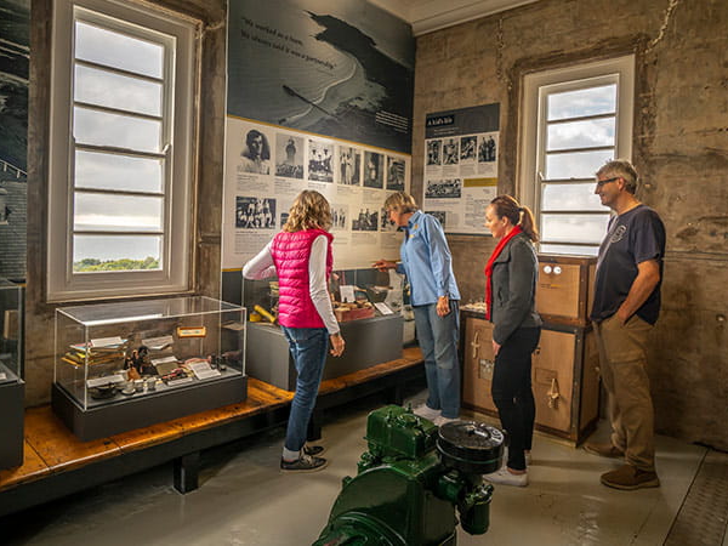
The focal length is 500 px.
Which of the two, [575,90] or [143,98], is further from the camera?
[575,90]

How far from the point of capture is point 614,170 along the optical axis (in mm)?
3415

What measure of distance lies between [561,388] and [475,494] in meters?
2.55

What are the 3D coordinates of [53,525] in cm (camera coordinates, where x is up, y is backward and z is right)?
(-138, -268, -169)

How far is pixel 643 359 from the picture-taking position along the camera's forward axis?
10.9 ft

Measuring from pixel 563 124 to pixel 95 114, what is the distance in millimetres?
4153

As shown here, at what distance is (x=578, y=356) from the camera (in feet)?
13.0

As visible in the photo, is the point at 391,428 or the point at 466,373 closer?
the point at 391,428

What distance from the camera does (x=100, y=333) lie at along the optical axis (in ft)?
9.59

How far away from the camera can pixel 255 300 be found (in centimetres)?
438

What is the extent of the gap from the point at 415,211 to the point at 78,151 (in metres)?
2.53

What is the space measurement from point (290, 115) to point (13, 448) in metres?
3.38

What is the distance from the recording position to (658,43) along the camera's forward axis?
4.31 metres

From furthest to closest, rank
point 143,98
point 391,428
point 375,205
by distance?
point 375,205 → point 143,98 → point 391,428

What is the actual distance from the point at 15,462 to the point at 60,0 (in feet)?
9.36

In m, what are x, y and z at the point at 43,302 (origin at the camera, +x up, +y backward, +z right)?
(-0.20, -3.26, -2.13)

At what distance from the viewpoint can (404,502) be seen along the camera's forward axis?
182 cm

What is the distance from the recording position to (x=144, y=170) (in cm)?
376

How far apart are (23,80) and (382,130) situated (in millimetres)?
3517

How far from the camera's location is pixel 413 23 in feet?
19.3

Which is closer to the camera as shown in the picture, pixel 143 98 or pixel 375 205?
pixel 143 98

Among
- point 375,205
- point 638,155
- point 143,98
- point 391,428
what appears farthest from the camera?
point 375,205

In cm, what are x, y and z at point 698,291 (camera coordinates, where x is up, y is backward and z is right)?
(-16, -415, 276)
